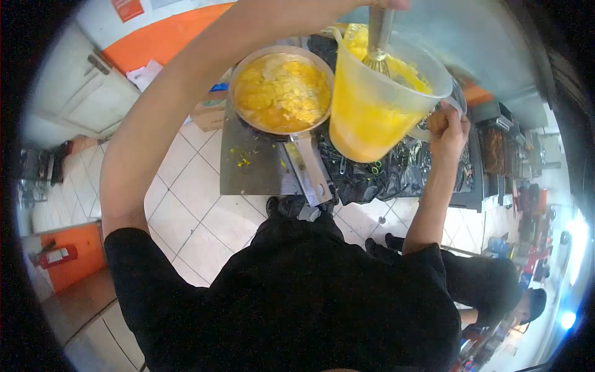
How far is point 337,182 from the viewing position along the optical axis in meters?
0.703

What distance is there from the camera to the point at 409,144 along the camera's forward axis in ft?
2.585

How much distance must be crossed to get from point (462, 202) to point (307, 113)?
1.226m

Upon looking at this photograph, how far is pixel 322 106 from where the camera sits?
0.496 metres

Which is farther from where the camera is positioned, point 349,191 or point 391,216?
point 391,216

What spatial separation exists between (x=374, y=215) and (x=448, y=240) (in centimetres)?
106.6

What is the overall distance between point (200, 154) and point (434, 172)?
1.510 meters

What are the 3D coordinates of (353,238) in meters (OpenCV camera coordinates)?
(0.405, 0.393, 1.595)

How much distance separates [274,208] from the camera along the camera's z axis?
1.365m

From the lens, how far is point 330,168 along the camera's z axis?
70.8 centimetres

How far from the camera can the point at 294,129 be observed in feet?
1.624

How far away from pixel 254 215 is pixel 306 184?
896 millimetres

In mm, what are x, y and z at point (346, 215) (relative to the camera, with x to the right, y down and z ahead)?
(338, 193, 1620)

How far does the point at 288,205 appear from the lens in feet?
4.187

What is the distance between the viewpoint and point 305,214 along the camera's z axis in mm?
1214

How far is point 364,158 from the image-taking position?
434mm

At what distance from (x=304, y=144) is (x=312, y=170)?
0.224 ft

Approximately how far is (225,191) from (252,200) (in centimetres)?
79.6

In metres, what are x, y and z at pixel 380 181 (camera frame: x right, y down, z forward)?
(0.302, -0.051, 0.751)
